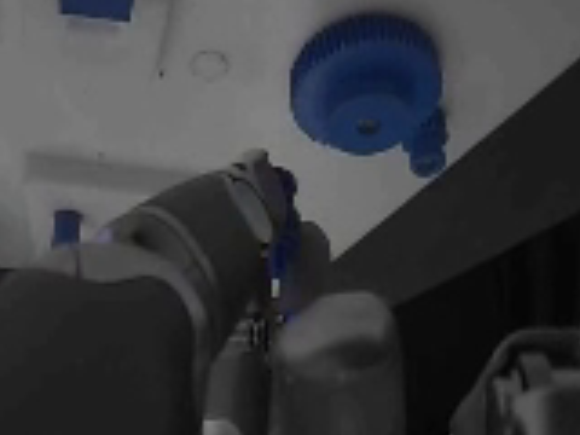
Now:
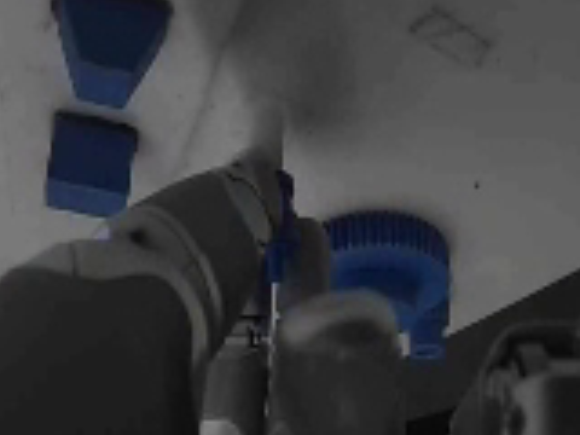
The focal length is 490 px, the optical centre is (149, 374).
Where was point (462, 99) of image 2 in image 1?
out of view
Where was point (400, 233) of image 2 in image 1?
[389, 32]
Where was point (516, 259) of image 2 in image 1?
[505, 62]
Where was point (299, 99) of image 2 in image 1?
out of view
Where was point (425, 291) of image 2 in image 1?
[420, 92]
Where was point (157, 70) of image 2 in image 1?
out of view
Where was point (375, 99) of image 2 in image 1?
out of view
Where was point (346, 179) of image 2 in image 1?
out of view
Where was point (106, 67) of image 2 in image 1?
out of view
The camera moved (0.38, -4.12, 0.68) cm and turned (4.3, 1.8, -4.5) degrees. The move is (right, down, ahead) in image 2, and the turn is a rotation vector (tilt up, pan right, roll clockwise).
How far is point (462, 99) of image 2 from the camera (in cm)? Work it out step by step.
Same point in image 1: out of view, so can't triangulate
Estimated depth ≈ 10.2 cm
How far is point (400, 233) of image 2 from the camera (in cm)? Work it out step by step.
Same point in image 1: (389, 32)
Lens distortion: too large to triangulate
Estimated depth ≈ 14.3 cm
